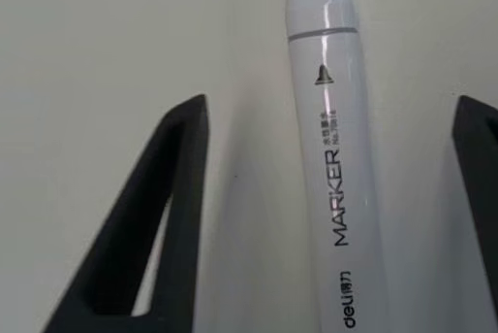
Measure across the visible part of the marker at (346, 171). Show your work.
Real span ≈ 1.5 cm
Opposite edges: (305, 177), (372, 169)
Span in pixels = √((372 - 305)² + (177 - 169)²) = 67 px
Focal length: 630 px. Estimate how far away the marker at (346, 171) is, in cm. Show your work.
Depth = focal length · real span / span in pixels = 630 · 1.5 / 67 = 14.1 cm
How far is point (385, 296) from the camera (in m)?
0.145
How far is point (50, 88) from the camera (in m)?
0.167
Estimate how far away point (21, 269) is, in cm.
16.9
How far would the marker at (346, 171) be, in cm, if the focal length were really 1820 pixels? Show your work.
Depth = focal length · real span / span in pixels = 1820 · 1.5 / 67 = 40.7 cm
